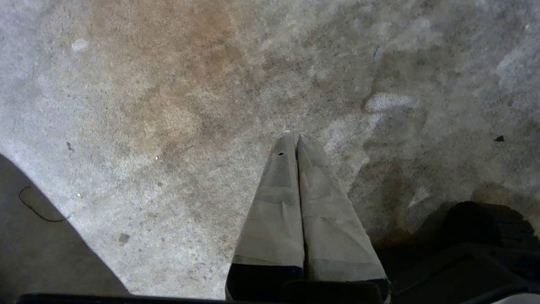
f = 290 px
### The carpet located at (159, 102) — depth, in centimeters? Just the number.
45.5

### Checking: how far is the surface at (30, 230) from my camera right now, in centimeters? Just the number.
53.0

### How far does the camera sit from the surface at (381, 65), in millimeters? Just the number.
436

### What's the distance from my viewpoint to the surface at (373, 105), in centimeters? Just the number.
45.2

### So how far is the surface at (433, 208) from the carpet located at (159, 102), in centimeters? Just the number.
48.3

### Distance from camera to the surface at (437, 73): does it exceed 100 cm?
No.

